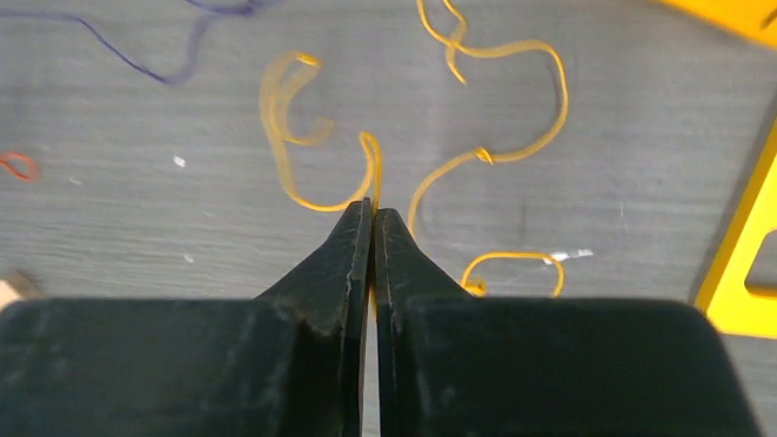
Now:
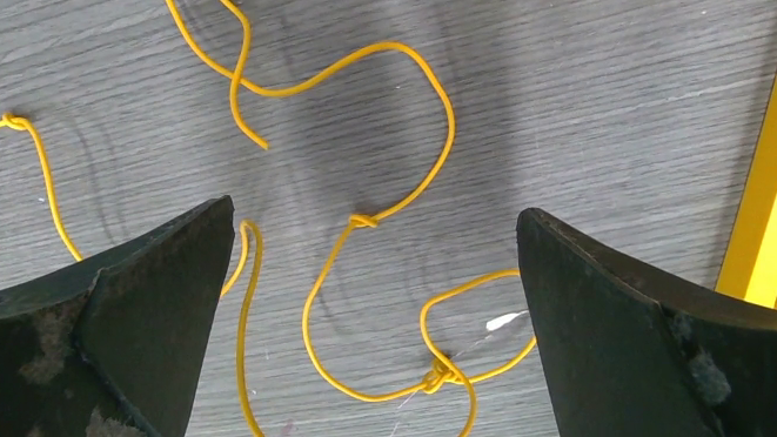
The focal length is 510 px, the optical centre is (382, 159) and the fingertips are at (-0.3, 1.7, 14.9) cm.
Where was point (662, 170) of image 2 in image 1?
[686, 178]
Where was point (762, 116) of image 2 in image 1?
[756, 159]
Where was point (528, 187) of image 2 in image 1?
[597, 167]
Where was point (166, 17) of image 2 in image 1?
[411, 9]
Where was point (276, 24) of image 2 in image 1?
[475, 29]
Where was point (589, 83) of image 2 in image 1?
[651, 110]
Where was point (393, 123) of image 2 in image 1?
[523, 104]
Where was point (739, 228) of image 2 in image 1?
[730, 229]
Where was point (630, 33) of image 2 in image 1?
[683, 85]
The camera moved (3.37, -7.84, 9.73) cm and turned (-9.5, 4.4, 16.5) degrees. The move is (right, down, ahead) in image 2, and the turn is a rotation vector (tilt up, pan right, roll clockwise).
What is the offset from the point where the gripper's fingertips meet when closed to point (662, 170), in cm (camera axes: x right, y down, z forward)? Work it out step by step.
In image 1: (686, 178)
Lens distortion: small
With the camera's turn undone = (686, 178) rotated by (9.5, -4.4, -16.5) degrees = (622, 15)
Disparity in y = 15 - 170 = -155 px
Pixels from centre = 15 - 159 = -144 px
Depth = (focal length · move down - pixels from centre · move ahead) / disparity = (510 · (-7.84) - (-144) · 9.73) / (-155) = (-3998.4 - (-1401.12)) / (-155) = -2597.28 / (-155) = 16.8 cm
Right of the camera = (x - centre x) · depth / focal length = (662 - 382) · 16.8 / 510 = 9.2 cm
Down from the camera = (y - centre y) · depth / focal length = (170 - 159) · 16.8 / 510 = 0.4 cm
From the fingertips = (right, down, depth) - fingertips = (9.2, 0.4, 16.8) - (-0.3, 1.7, 14.9) = (9.5, -1.3, 1.9) cm
Would closing now pinch that exact spot? no
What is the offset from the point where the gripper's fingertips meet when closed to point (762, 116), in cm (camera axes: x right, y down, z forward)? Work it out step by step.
In image 1: (756, 159)
Lens distortion: small
With the camera's turn undone = (756, 159) rotated by (9.5, -4.4, -16.5) degrees = (683, -22)
Disparity in y = -22 - 116 = -138 px
Pixels from centre = -22 - 159 = -181 px
Depth = (focal length · move down - pixels from centre · move ahead) / disparity = (510 · (-7.84) - (-181) · 9.73) / (-138) = (-3998.4 - (-1761.13)) / (-138) = -2237.27 / (-138) = 16.2 cm
Right of the camera = (x - centre x) · depth / focal length = (762 - 382) · 16.2 / 510 = 12.1 cm
Down from the camera = (y - centre y) · depth / focal length = (116 - 159) · 16.2 / 510 = -1.4 cm
From the fingertips = (right, down, depth) - fingertips = (12.1, -1.4, 16.2) - (-0.3, 1.7, 14.9) = (12.4, -3.1, 1.3) cm
Would closing now pinch that exact spot? no
